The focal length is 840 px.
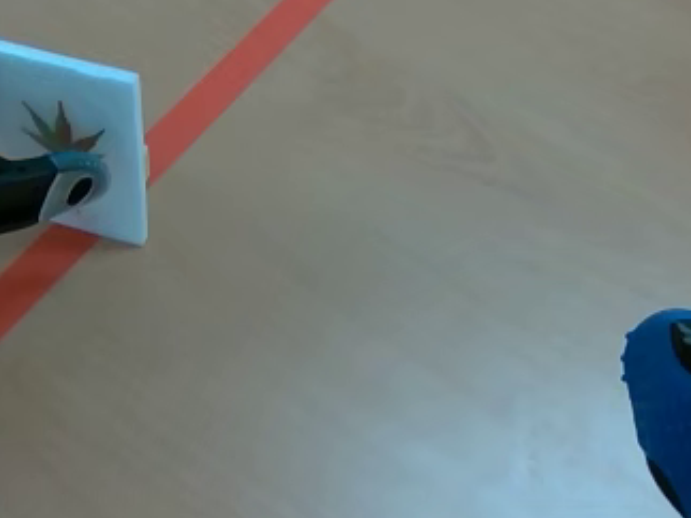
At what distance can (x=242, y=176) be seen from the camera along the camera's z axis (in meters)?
0.39

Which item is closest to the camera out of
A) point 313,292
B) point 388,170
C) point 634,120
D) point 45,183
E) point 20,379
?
point 45,183

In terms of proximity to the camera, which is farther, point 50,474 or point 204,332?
point 204,332

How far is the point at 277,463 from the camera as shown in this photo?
32.2cm

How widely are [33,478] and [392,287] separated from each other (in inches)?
6.46

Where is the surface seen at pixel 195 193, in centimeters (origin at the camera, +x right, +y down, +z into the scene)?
(-6.6, -2.9, 38.1)

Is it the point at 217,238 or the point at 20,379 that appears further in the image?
the point at 217,238

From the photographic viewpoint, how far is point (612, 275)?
391 mm

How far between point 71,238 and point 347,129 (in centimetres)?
13.8

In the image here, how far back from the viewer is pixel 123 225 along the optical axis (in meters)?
0.35

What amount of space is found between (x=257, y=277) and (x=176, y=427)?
0.07m

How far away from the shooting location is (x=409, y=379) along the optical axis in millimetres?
349

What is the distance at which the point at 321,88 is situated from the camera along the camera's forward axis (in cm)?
42.3

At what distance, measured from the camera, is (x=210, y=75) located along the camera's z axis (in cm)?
41.7

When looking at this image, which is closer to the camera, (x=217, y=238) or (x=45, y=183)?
(x=45, y=183)

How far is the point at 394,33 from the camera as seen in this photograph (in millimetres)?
450

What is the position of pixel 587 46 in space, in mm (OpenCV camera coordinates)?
(135, -118, 468)

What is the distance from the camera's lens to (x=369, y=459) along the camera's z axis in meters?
0.33

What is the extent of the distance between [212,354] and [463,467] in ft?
0.36

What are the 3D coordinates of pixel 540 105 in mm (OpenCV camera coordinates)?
(102, -80, 439)

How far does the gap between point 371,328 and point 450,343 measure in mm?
35

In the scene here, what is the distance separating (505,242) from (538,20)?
0.15 meters

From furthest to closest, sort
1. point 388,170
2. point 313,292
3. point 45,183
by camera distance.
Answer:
point 388,170
point 313,292
point 45,183
